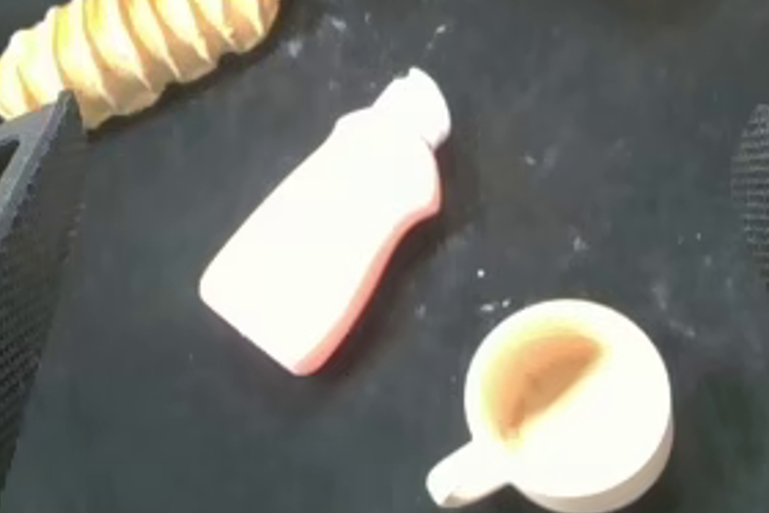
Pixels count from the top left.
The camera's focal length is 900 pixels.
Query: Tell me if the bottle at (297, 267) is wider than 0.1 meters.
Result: no
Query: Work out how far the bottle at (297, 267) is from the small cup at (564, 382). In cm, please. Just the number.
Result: 9.6
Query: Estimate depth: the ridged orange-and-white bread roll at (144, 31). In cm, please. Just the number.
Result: 39.0
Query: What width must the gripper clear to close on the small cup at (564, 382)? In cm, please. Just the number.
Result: 5.6
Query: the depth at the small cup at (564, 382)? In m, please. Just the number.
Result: 0.283
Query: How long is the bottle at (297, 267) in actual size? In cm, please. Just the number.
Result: 11.2
